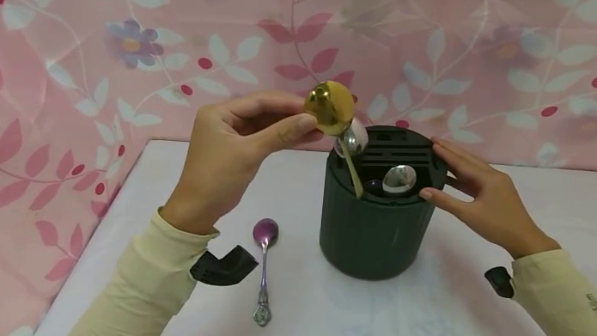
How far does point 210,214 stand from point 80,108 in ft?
1.31

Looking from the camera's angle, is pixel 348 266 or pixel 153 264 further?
pixel 348 266

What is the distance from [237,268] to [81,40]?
49.9 centimetres

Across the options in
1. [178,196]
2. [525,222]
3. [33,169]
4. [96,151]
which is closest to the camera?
[178,196]

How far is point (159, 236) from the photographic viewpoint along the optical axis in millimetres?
312

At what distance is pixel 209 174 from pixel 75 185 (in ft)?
1.41

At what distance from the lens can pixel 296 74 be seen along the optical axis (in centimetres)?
67.0

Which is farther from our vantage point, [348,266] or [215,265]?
[348,266]

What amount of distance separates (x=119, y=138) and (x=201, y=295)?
34.2 centimetres

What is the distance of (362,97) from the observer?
69.4 centimetres

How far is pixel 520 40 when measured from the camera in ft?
1.87

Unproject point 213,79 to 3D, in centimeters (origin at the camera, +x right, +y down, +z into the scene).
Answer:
(-15.3, -17.6, 72.3)

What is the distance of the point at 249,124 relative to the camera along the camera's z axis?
334mm

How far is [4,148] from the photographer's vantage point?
1.488ft

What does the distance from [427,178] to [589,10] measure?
1.062 feet

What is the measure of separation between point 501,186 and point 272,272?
0.35m

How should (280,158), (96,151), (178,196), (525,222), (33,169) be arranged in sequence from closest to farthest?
(178,196)
(525,222)
(33,169)
(96,151)
(280,158)

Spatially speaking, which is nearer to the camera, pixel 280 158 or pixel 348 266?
pixel 348 266

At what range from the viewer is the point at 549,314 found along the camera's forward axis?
40.4 centimetres

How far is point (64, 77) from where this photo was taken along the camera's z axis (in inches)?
23.16

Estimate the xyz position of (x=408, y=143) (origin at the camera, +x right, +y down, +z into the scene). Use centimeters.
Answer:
(14.4, -3.5, 53.0)

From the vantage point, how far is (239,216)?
2.315ft

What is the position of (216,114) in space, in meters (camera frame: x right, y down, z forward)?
(-0.062, -0.045, 0.306)
